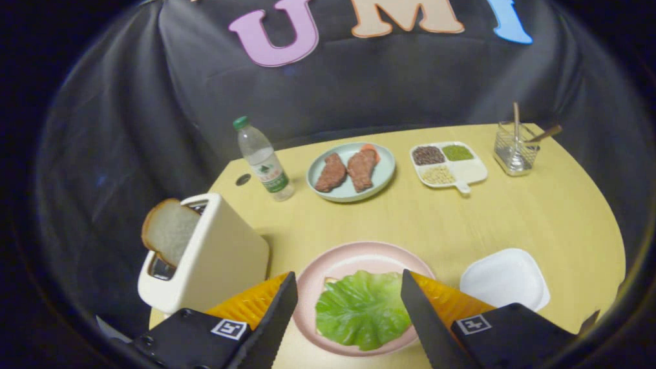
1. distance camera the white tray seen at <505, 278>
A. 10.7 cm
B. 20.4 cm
B. 20.4 cm
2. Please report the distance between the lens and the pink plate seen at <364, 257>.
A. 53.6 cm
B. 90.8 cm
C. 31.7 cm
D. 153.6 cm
C. 31.7 cm
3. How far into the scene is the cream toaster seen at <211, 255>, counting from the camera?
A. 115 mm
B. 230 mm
B. 230 mm
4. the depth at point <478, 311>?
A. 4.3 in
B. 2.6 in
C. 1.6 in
B. 2.6 in
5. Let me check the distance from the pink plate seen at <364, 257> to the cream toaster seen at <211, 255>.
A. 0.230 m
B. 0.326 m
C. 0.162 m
A. 0.230 m
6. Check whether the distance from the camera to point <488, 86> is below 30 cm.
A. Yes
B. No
B. No
